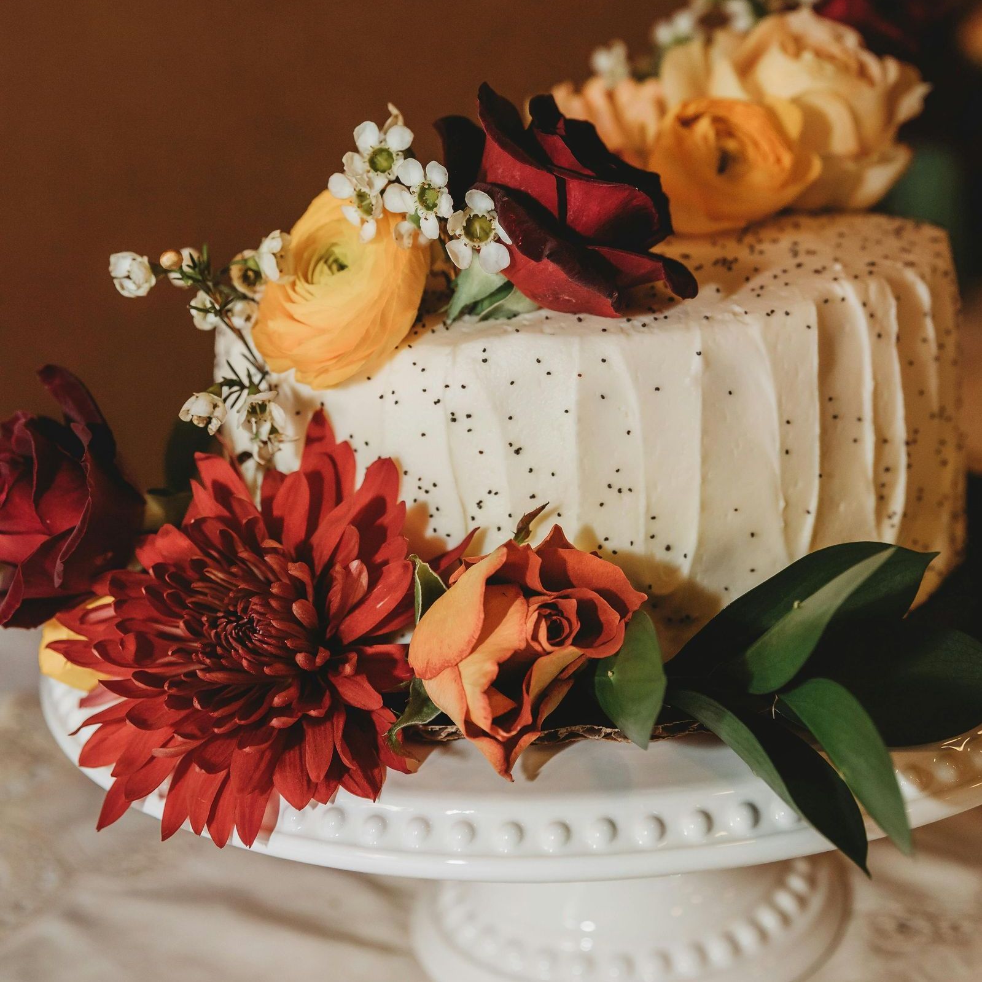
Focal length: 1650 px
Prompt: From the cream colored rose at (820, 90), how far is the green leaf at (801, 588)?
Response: Around 14.3 cm.

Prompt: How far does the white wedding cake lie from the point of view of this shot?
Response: That's 34.3 cm.

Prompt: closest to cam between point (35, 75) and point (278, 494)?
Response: Point (278, 494) is nearer the lens.

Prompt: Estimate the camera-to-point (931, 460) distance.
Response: Approximately 38.8 cm.

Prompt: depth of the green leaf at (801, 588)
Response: I'd estimate 33.8 cm.

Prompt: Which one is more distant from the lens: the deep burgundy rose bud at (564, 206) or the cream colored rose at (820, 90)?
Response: Probably the cream colored rose.

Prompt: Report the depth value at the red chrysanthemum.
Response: It's roughly 32.9 cm from the lens.

